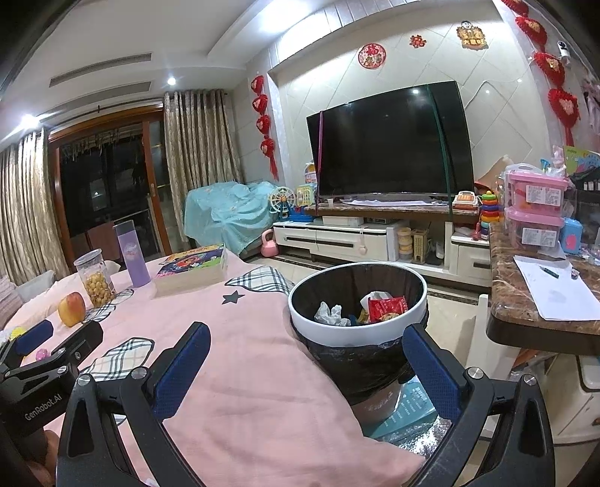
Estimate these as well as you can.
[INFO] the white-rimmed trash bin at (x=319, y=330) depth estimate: 0.252 metres
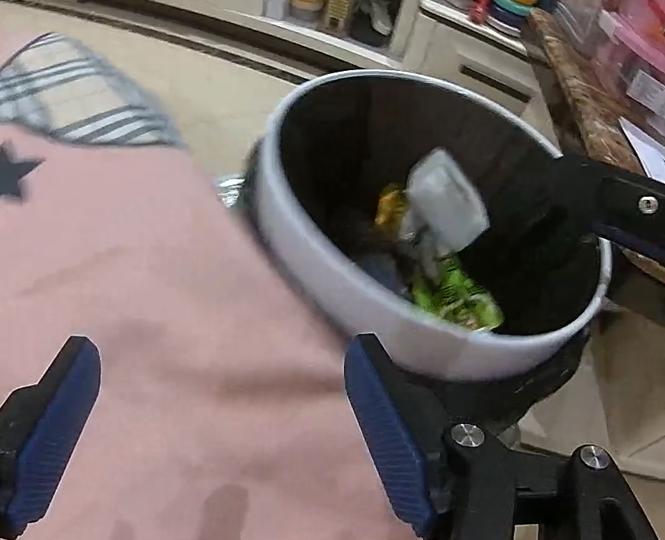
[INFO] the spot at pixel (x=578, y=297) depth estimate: 0.230 metres
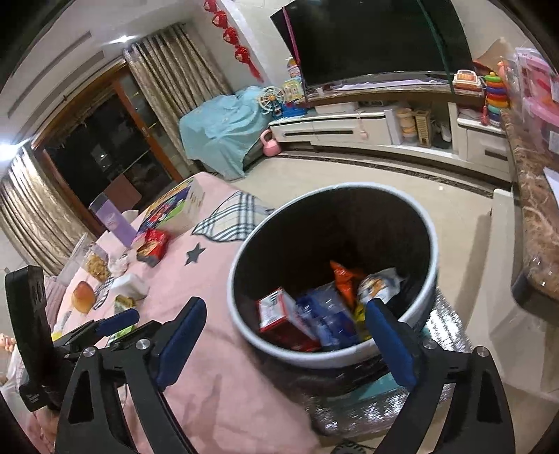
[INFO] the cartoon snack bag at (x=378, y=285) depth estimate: 0.228 metres
